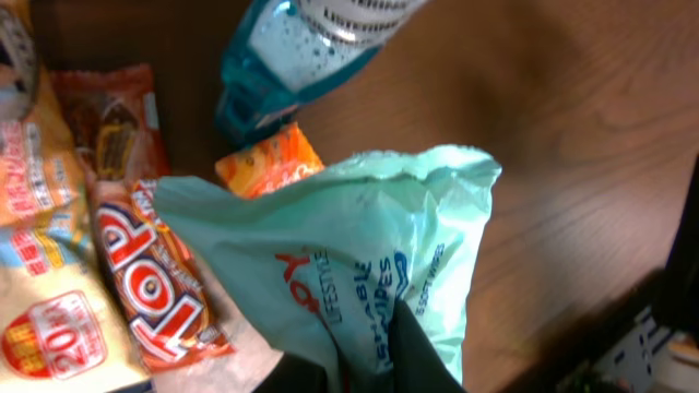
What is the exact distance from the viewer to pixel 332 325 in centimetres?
7.5

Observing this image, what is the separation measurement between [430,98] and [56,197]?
0.245 m

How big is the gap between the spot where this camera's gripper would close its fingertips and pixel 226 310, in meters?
0.158

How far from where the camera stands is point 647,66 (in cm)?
38.1

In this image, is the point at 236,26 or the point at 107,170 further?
the point at 236,26

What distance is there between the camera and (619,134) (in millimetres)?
368

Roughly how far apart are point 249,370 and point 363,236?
0.198 meters

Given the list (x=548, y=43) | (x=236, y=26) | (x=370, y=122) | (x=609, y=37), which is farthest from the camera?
(x=609, y=37)

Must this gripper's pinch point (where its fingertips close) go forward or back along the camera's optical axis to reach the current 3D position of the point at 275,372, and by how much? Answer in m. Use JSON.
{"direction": "back", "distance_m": 0.035}

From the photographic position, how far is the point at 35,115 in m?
0.158

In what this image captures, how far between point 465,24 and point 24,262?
32.4 centimetres

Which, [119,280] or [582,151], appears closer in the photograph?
[119,280]

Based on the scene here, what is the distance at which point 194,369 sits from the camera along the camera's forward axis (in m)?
0.220

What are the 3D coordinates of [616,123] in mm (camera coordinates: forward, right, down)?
(366, 276, -76)

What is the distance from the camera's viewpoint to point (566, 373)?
32.3cm

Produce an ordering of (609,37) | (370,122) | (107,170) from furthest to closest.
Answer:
(609,37) > (370,122) > (107,170)

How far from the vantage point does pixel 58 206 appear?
0.172 metres

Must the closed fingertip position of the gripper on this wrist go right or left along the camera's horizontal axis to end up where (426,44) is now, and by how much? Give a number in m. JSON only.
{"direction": "right", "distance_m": 0.059}

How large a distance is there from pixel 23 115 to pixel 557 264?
1.322ft

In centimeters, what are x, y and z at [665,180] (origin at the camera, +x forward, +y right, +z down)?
(40.2, 36.0, -1.9)

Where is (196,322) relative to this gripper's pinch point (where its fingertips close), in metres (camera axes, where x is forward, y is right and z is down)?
(0.101, -0.086, 0.036)

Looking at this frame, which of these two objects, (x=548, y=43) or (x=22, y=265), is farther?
(x=548, y=43)

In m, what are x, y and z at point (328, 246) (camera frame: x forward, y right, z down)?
(0.080, -0.005, 0.011)

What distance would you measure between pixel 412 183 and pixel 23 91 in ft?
0.572

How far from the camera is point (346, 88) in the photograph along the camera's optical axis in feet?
0.823

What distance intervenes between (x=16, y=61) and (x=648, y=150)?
1.732ft

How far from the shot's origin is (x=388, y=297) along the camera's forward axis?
7.9cm
